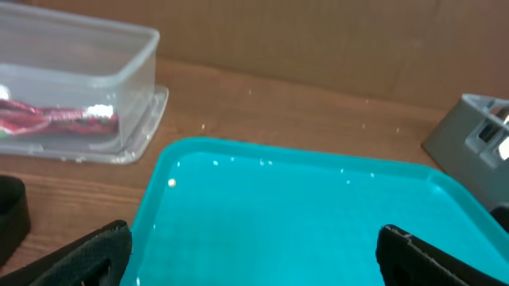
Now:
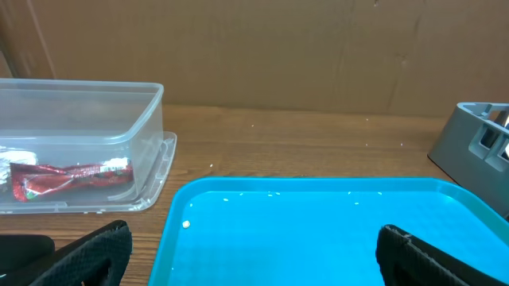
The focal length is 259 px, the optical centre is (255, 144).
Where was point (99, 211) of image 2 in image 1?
[78, 159]
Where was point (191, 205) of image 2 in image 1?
[178, 164]
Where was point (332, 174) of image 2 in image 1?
[327, 151]
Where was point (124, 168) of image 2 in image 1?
[109, 117]
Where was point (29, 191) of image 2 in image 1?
[1, 128]
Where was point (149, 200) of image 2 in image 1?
[133, 154]
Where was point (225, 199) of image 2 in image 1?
[215, 162]
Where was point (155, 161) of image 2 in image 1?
[143, 115]
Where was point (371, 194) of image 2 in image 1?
[363, 175]
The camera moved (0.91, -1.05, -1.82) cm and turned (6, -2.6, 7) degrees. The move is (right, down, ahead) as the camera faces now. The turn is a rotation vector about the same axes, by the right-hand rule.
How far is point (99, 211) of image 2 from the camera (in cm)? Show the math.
Same point in image 1: (78, 159)
Lens distortion: small
Without the rotation = (78, 159) rotated by (-6, 2.6, -7) degrees = (97, 206)
Shift in y = 206 - 211 = -5 px, too small to triangulate
Depth ~ 31.3 cm
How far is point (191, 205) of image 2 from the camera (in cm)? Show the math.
Same point in image 1: (178, 164)
Lens distortion: small
Without the rotation = (178, 164) rotated by (-6, 2.6, -7) degrees = (194, 200)
Shift in y = 200 - 205 = -5 px, too small to triangulate
Depth ~ 32.8 cm
